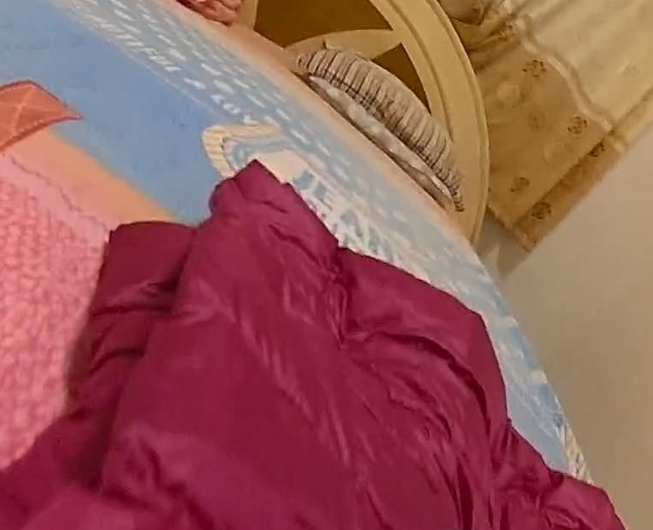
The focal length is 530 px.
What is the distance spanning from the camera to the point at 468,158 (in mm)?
1723

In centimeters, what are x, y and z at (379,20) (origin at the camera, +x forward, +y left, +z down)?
(158.0, -21.1, -80.7)

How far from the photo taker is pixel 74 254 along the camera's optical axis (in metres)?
0.180

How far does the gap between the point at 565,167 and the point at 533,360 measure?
1.141 meters

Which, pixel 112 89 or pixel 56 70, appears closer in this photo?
pixel 56 70

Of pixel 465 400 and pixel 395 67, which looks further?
pixel 395 67

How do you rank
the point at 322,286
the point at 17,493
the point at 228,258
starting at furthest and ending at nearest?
the point at 322,286 → the point at 228,258 → the point at 17,493

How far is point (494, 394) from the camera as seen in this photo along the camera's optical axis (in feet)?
0.825

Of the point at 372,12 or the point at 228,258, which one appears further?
the point at 372,12

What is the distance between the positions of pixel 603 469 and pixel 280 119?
147.9 centimetres

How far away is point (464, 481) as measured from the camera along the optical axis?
203mm

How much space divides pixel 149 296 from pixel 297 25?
164.3cm

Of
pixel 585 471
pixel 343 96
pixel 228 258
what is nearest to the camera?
pixel 228 258

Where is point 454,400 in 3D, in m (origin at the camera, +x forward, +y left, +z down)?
(0.225, -0.060, 0.058)

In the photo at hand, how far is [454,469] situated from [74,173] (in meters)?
0.218

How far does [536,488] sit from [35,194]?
0.310 meters

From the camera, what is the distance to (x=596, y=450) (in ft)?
4.995

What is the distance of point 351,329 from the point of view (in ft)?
0.742

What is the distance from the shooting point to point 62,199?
20.1cm

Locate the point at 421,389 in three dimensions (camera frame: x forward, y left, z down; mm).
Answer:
(215, -42, 51)

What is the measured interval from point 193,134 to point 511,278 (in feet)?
5.806

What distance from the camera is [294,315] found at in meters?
0.182

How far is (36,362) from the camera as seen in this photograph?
0.426 feet
